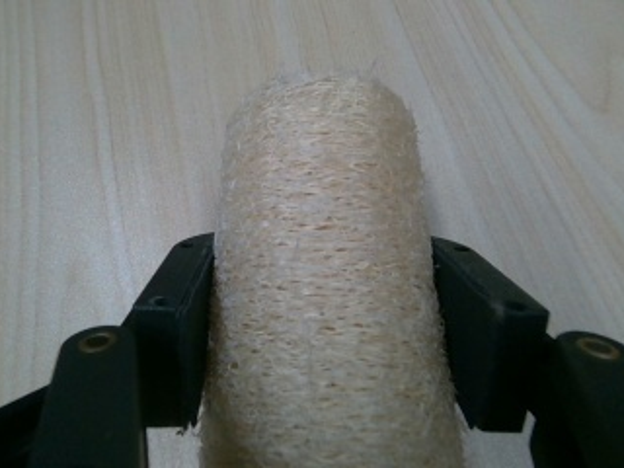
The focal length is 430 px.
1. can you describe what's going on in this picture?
a pale beige, rough-textured roll with a fibrous surface sits between two black gripper fingers. behind it is a light wood-grain surface. nothing else is really in view.
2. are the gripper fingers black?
yes, they're black.
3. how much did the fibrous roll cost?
can't tell from the photo.
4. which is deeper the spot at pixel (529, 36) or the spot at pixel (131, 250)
The spot at pixel (529, 36).
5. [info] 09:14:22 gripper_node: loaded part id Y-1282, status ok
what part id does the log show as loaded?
the log shows part id Y-1282.
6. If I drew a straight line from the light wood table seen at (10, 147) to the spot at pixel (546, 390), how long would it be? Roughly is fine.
I'd say 6 in.
